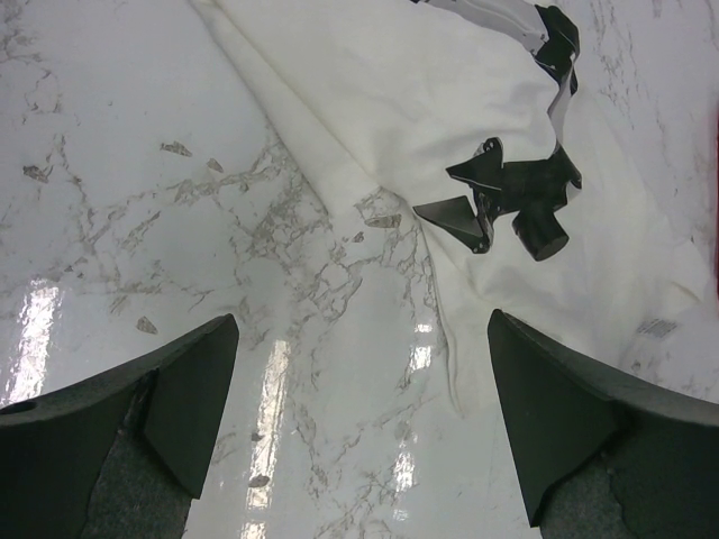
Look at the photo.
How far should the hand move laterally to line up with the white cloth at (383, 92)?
13 millimeters to the right

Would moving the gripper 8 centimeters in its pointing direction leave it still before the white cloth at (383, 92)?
yep

